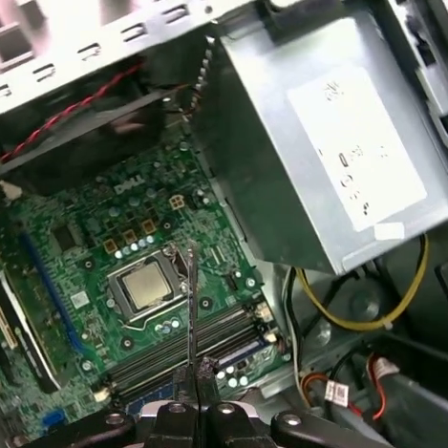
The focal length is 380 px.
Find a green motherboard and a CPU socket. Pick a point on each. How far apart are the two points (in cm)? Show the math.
Green motherboard: pixel (62, 284), depth ≈ 32.3 cm
CPU socket: pixel (145, 287), depth ≈ 32.1 cm
Offset across the image ≈ 7.1 cm
Depth offset = 32.3 − 32.1 = 0.2 cm
Distance = √(offset across the image² + depth offset²) = √(7.1² + 0.2²) = 7.1 cm
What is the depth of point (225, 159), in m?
0.285
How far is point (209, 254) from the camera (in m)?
0.331
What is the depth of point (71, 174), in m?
0.249
